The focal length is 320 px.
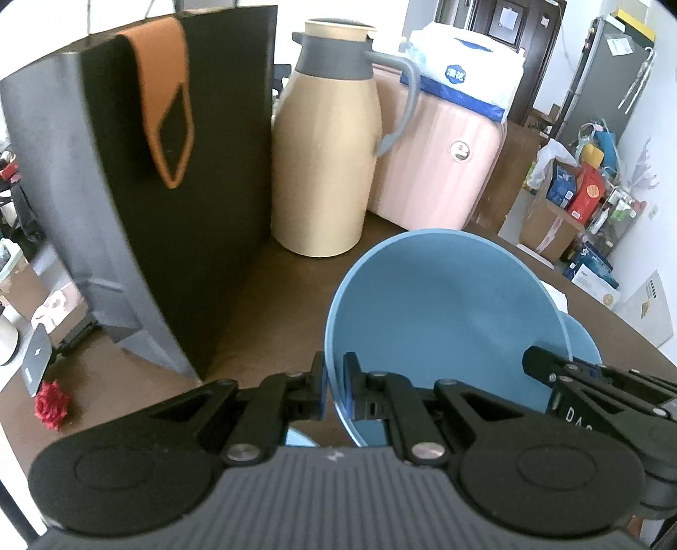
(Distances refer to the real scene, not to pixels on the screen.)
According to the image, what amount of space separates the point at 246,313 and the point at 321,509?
362 mm

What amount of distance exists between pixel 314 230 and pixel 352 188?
79 mm

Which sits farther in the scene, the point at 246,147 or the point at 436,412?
the point at 246,147

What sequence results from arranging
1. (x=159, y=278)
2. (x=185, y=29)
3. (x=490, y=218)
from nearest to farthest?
(x=185, y=29) < (x=159, y=278) < (x=490, y=218)

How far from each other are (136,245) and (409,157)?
1.218 feet

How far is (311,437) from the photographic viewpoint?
0.303 metres

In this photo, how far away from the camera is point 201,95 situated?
0.176 metres

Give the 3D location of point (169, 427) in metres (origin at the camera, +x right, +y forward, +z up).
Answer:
(-0.039, 0.061, -0.034)

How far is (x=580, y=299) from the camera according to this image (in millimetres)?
480

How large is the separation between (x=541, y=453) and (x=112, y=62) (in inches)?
7.94

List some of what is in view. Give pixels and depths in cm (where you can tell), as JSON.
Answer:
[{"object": "red rose", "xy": [51, 404]}, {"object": "large bowl", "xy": [444, 322], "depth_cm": 21.5}]

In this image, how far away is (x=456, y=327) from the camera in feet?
0.703

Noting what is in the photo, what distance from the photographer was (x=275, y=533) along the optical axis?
3.7 centimetres

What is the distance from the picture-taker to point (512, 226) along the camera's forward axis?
193.6cm

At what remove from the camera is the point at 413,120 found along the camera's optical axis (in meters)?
0.372

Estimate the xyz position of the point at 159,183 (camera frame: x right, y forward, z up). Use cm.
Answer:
(-10.9, 16.6, 6.1)

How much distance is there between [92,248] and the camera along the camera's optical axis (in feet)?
0.638

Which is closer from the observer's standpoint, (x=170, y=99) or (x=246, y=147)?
(x=170, y=99)
